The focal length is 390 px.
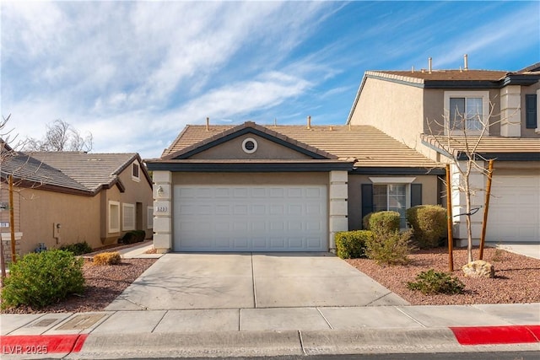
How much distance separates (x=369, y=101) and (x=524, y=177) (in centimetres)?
957

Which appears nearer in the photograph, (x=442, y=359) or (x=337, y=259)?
(x=442, y=359)

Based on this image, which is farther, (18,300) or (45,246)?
(45,246)

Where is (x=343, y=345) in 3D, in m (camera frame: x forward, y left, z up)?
(5.71, -1.08, -2.42)

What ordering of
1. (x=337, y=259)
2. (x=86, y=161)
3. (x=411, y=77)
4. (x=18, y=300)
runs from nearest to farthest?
1. (x=18, y=300)
2. (x=337, y=259)
3. (x=411, y=77)
4. (x=86, y=161)

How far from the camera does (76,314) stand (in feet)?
22.7

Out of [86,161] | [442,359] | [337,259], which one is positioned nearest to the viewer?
[442,359]

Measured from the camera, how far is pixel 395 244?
1054cm

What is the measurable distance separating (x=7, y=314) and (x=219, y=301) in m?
3.74

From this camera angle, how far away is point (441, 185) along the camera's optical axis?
1444cm

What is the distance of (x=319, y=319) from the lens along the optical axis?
6.60m

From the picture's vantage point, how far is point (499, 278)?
883 cm

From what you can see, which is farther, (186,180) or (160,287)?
(186,180)

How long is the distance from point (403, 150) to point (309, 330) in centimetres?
1176

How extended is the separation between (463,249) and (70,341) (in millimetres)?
11652

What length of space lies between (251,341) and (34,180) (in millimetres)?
10708

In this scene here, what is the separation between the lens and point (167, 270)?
10125 millimetres

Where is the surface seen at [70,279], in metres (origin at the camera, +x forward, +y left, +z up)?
(7.63, 3.89, -1.94)

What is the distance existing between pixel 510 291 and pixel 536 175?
7665 mm

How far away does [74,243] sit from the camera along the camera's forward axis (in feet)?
53.5

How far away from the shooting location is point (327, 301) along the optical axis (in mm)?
7668

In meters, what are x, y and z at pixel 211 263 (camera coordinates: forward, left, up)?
(10.95, 1.64, -2.34)

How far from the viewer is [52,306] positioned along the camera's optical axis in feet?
23.9
